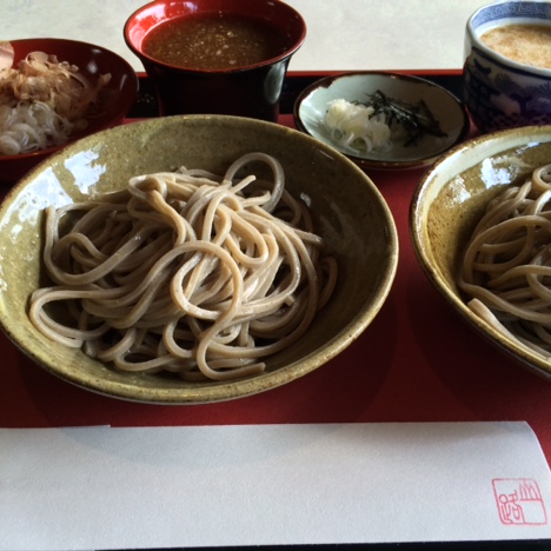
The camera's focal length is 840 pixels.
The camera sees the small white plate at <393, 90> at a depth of 17.1in.
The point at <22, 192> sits 12.7in from the camera.
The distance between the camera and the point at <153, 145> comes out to 14.1in.
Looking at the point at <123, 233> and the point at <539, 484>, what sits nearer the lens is the point at <539, 484>.
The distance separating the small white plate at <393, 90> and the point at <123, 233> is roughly 6.8in.
